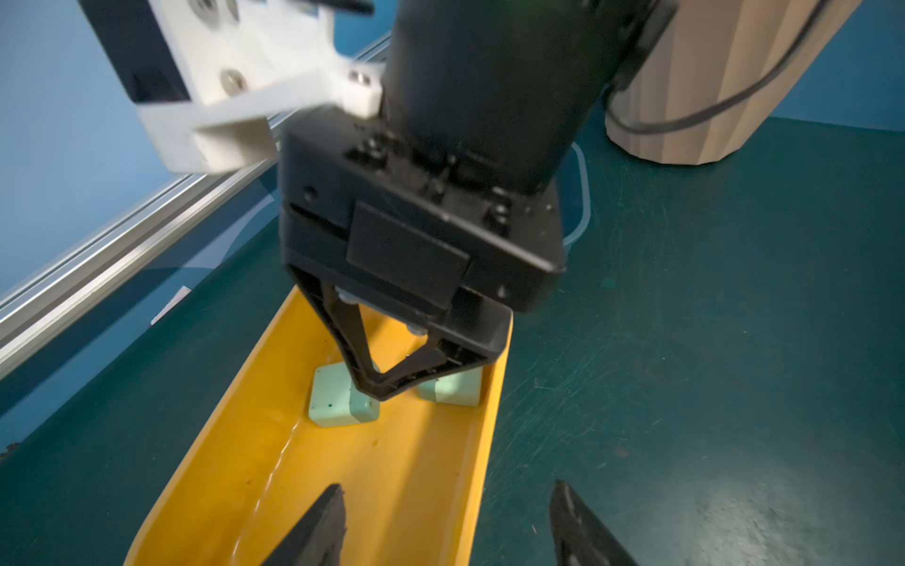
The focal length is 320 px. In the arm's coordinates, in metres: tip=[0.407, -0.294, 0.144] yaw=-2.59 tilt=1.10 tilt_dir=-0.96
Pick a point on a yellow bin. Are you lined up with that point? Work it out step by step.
Yellow bin: at (407, 464)
Spot straight below the gripper: (464, 504)
Offset right in the picture ≈ -0.042 m
Offset up in the picture ≈ 0.027 m
Picture right, in the arm's axes = (cos(yaw), sin(yaw)) = (cos(-2.59), sin(-2.59)) = (-0.852, -0.524)
Picture up, in the arm's axes = (-sin(yaw), cos(yaw)) = (0.524, -0.852)
Move = offset right · picture right + offset up · picture up = -0.042 · (-0.852, -0.524) + 0.027 · (0.524, -0.852) = (0.050, -0.001) m
New position = tip + move = (0.407, -0.294) + (0.050, -0.001) = (0.457, -0.295) m
Distance to move = √(0.050² + (-0.001)²) = 0.050 m
Lined up (within 0.02 m)? 0.050 ≥ 0.02, so no
